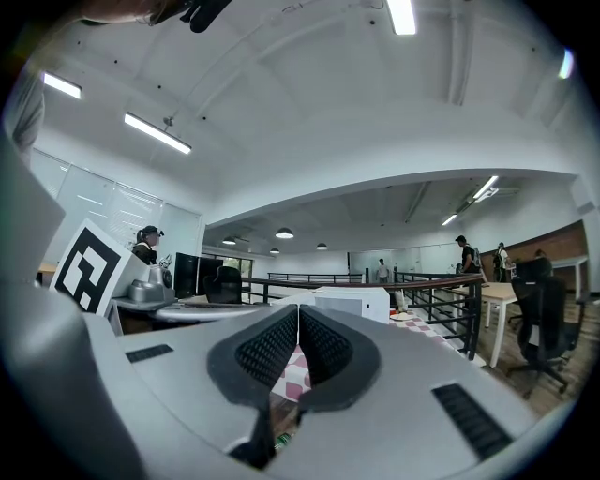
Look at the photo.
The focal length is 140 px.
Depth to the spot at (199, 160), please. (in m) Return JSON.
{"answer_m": 2.79}
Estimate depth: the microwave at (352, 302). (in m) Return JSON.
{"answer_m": 0.75}
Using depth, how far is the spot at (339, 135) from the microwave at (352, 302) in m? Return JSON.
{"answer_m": 2.25}
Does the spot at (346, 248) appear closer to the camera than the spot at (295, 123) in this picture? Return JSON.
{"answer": false}
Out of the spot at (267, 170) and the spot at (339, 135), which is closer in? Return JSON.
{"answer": "spot at (339, 135)"}
